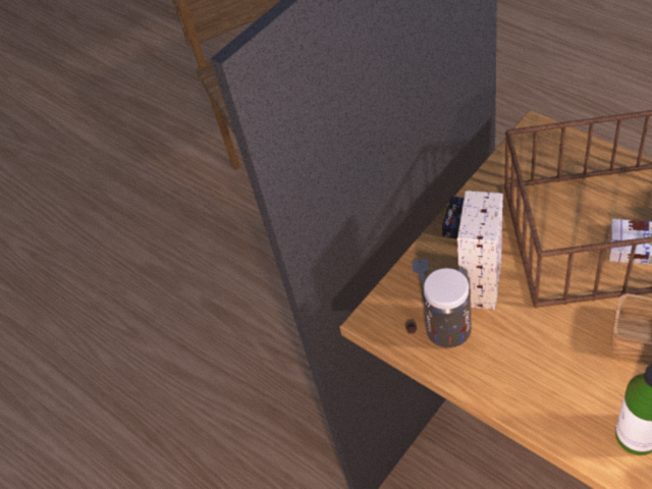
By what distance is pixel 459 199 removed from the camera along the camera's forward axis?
149.6 centimetres

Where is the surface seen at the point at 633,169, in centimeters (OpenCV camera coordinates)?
(55.4, -13.5, 150.5)

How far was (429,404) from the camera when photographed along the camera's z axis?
2228 millimetres

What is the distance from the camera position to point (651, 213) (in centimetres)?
145.0

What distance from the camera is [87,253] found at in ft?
9.361

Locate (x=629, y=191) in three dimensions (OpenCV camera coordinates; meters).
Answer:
(0.540, -0.095, 1.488)

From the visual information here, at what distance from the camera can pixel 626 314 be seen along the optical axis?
133.1cm

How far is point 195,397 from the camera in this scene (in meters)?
2.447

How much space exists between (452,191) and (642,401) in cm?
73.7

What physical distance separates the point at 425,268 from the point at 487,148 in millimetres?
454

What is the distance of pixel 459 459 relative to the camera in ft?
7.247

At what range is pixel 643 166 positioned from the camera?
150.4 centimetres

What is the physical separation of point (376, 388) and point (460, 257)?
2.217 feet

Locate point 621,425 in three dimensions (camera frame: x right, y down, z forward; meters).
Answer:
(0.414, 0.253, 1.167)

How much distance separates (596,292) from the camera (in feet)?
4.403
